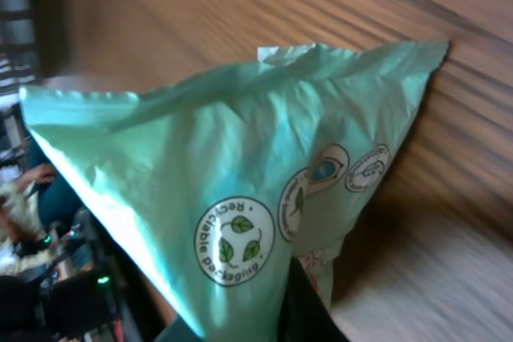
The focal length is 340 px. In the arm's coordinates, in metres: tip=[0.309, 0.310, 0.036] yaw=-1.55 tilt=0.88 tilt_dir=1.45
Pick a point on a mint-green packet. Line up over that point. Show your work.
Mint-green packet: at (225, 165)
Going straight down, the gripper lands at: (310, 245)
Offset right in the image ~ 0.005 m, ignoring height (the point only appears left of the landing spot because of the viewpoint)
Offset up in the image ~ 0.038 m
Image right, in the arm's axes = (cos(yaw), sin(yaw)) = (cos(-1.55), sin(-1.55)) = (0.021, -1.000)
Image up, in the arm's axes = (-sin(yaw), cos(yaw)) = (1.000, 0.021)
Move = offset right * image right + offset up * image up = 0.005 * (0.021, -1.000) + 0.038 * (1.000, 0.021) = (0.038, -0.004) m
Goal = tip + move = (0.309, 0.310) + (0.038, -0.004) = (0.347, 0.306) m
Length of the move = sqrt(0.038**2 + (-0.004)**2) = 0.038 m
Lined up to begin with (within 0.02 m)? 0.038 >= 0.02, so no
